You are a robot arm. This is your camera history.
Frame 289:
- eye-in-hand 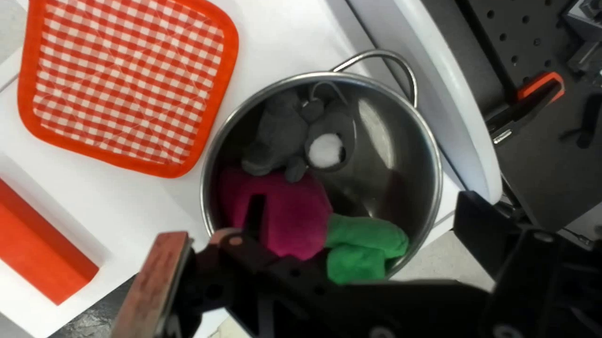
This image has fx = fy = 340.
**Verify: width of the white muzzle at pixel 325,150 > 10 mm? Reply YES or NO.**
YES

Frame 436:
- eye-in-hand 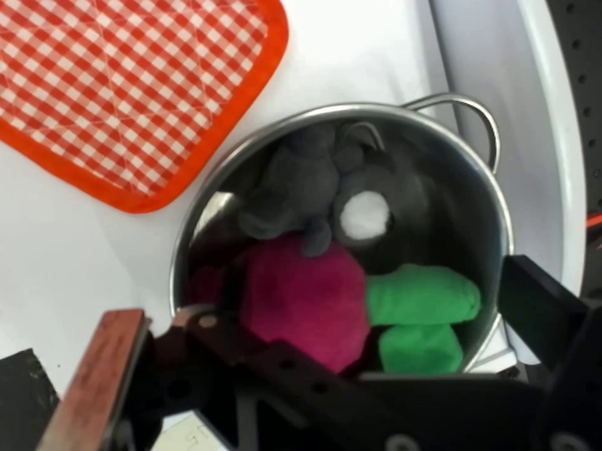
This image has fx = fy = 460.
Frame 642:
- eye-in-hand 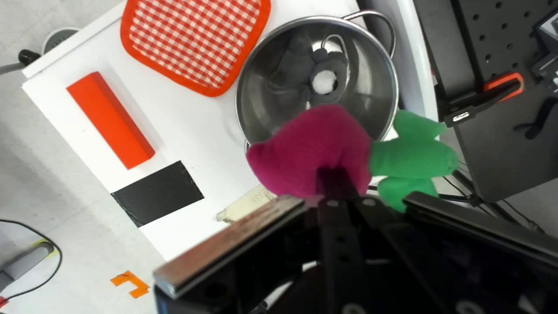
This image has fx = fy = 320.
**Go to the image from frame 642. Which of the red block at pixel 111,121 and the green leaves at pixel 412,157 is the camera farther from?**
red block

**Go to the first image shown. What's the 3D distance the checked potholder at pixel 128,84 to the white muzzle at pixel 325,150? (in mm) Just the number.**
123

